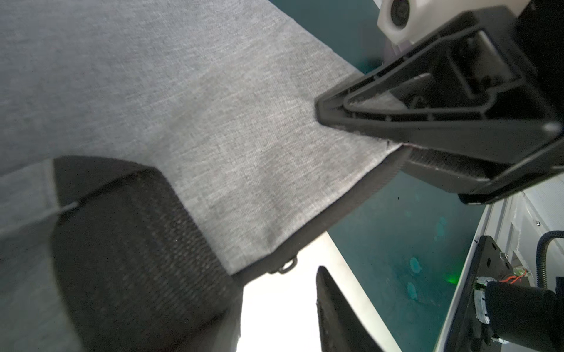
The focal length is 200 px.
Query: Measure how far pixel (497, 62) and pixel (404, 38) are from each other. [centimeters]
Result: They're about 7.8cm apart.
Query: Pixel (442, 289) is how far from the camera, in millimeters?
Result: Estimated at 250mm.
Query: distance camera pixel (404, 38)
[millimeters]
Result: It's 143mm away.
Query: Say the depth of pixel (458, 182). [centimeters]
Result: Around 9.9cm.
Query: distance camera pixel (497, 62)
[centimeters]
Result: The camera is 8.2cm from pixel (497, 62).
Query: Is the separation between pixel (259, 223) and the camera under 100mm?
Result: yes
